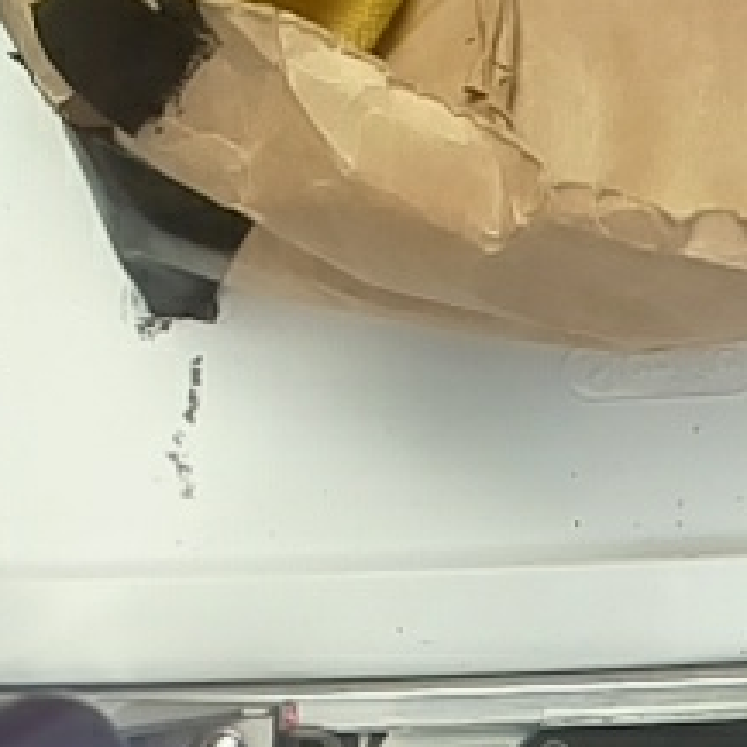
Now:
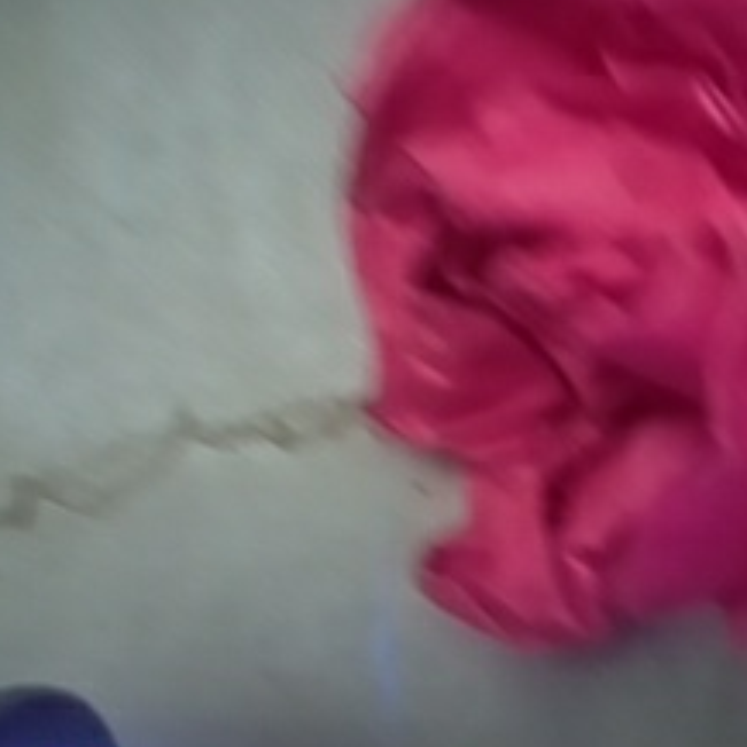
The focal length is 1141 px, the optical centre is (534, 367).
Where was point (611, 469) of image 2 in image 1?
out of view
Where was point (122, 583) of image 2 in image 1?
out of view
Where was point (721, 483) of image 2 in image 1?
out of view
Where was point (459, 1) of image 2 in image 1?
out of view
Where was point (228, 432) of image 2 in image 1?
out of view
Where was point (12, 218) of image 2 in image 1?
out of view
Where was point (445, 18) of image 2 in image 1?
out of view
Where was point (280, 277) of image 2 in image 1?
out of view
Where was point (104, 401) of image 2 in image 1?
out of view
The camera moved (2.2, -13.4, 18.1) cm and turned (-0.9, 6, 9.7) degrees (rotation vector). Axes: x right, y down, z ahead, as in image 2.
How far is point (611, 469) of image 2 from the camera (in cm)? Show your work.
In image 1: out of view, so can't triangulate
Estimated depth ≈ 9.3 cm
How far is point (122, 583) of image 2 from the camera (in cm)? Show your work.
In image 1: out of view, so can't triangulate
Estimated depth ≈ 12.0 cm
